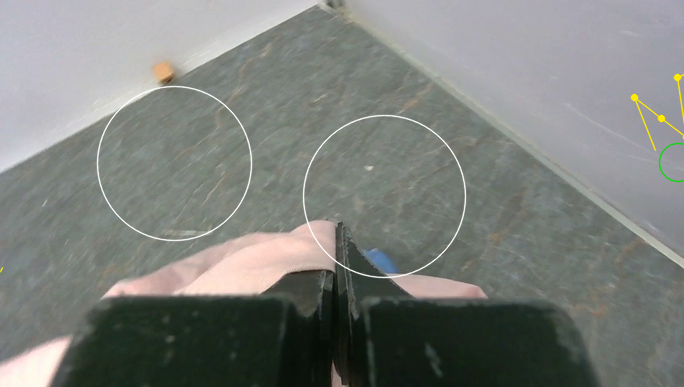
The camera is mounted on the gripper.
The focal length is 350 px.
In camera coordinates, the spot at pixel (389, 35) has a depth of 56.3 centimetres.
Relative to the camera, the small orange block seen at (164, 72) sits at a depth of 58.3 centimetres.
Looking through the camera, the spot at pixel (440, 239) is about 35.4 centimetres away.
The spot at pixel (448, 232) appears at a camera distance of 35.5 centimetres.
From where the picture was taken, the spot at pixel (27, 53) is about 49.7 centimetres away.
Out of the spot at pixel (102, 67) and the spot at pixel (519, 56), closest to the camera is the spot at pixel (519, 56).
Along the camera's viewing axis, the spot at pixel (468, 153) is 40.3 centimetres out.
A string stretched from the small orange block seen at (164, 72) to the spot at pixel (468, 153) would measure 50.5 centimetres.
